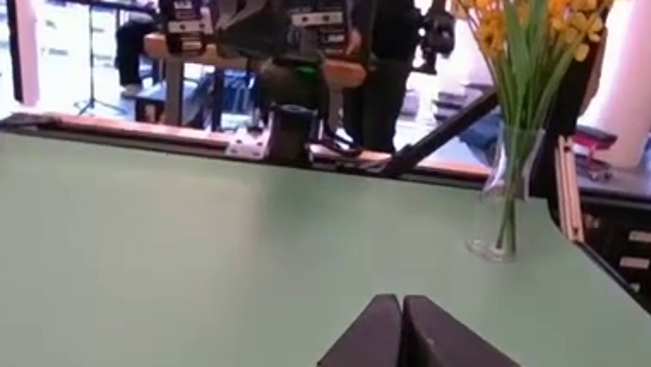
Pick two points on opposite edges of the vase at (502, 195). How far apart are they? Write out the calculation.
Actual span ≈ 14.0 cm
Edges: (491, 259), (515, 129)
Span in pixels = √((515 - 491)² + (259 - 129)²) = 132 px
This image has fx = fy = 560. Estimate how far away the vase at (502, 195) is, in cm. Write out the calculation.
Distance = focal length · actual span / span in pixels = 560 · 14.0 / 132 = 59.4 cm
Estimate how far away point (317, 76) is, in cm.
69.7
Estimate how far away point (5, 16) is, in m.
3.808
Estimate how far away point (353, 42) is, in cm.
53.9
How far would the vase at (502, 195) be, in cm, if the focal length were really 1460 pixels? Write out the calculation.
Distance = focal length · actual span / span in pixels = 1460 · 14.0 / 132 = 154.8 cm
